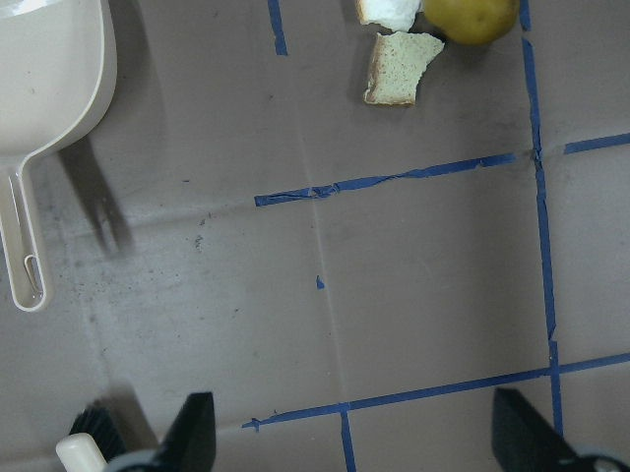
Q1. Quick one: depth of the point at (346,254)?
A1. 47.5 cm

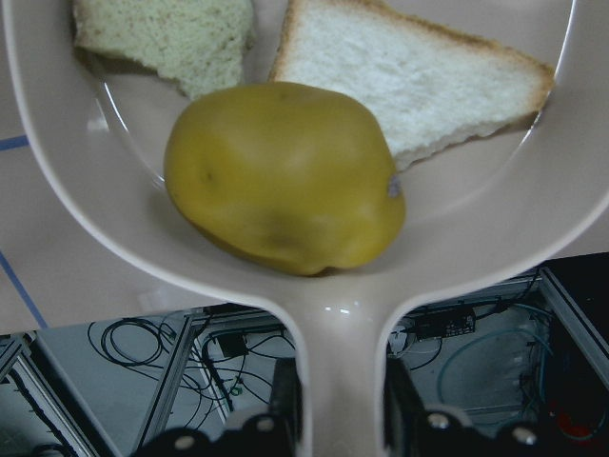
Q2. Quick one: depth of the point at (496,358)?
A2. 147.2 cm

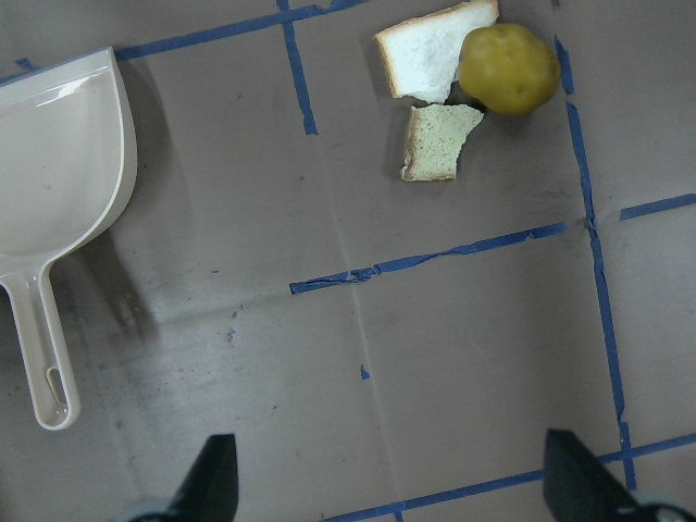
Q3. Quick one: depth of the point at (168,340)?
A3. 47.8 cm

